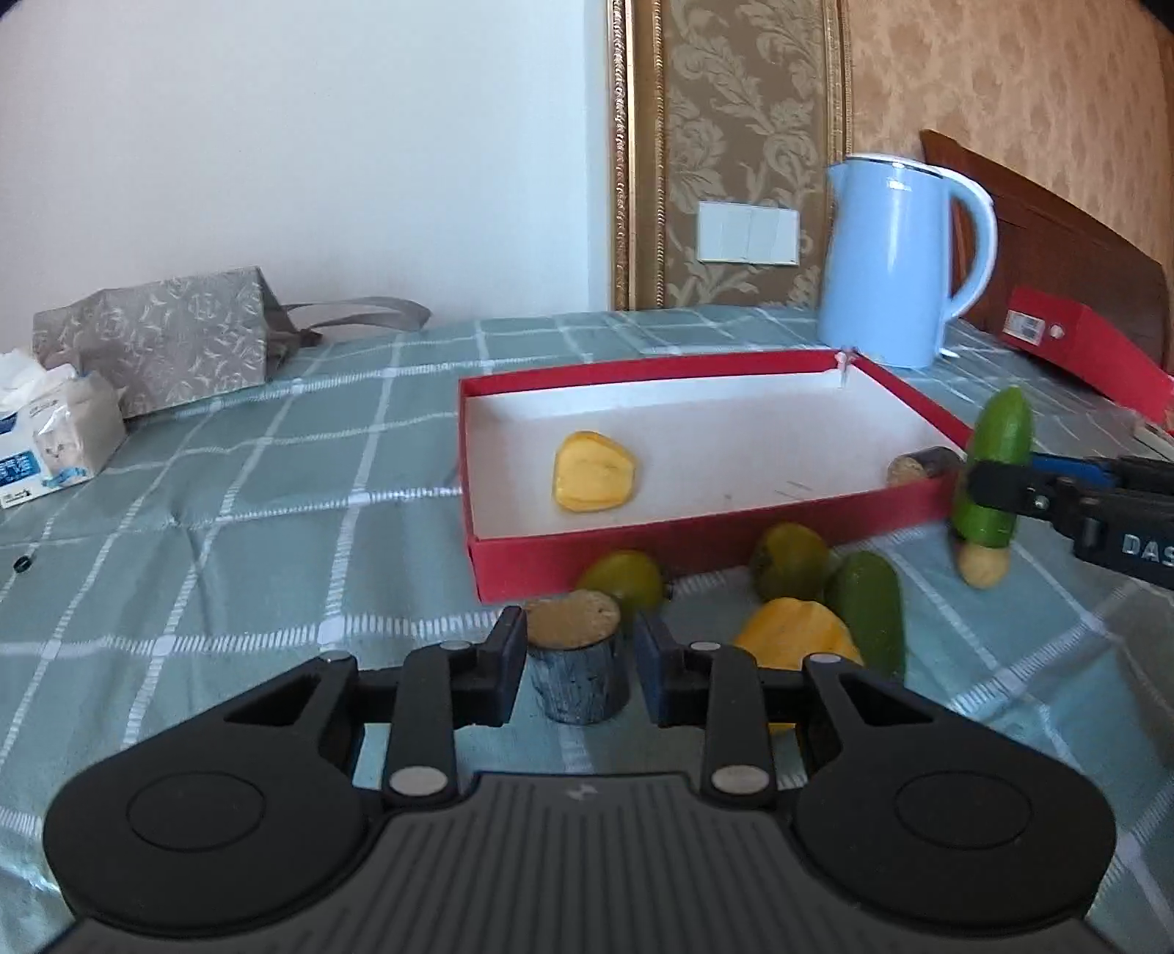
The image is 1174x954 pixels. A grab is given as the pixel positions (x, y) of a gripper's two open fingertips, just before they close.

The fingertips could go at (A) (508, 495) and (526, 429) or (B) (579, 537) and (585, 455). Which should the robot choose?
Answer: B

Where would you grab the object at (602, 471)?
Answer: [[536, 491], [652, 492]]

